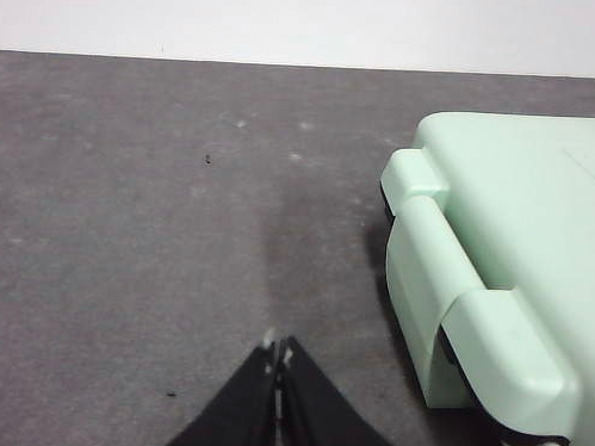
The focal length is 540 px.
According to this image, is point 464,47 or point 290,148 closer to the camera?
point 290,148

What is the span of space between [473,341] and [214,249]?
0.627 ft

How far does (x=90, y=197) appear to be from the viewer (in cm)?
38.5

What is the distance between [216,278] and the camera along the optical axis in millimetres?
322

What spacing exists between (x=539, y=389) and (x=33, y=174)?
0.37 meters

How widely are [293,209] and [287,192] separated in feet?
0.08

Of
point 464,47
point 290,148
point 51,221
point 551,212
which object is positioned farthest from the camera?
point 464,47

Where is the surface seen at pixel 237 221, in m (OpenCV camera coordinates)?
(-0.042, -0.001, 0.377)

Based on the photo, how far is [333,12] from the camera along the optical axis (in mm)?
664

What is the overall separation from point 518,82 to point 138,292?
1.918ft

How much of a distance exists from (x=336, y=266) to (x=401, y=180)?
0.257ft

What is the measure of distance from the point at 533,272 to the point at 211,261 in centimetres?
19.0

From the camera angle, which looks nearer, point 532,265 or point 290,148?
point 532,265

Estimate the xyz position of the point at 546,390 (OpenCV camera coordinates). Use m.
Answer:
(0.078, 0.053, 0.173)

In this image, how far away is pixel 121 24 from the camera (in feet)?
2.12

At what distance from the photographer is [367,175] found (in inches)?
17.82

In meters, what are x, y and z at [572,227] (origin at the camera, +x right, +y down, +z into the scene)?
(0.117, 0.002, 0.236)

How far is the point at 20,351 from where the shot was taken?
26.2 cm

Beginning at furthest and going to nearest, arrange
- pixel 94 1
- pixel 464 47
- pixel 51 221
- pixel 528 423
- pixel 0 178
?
pixel 464 47, pixel 94 1, pixel 0 178, pixel 51 221, pixel 528 423

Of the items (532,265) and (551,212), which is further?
(551,212)

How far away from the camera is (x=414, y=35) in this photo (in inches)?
27.10

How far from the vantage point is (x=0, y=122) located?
0.48 metres

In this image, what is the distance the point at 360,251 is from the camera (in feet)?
1.18
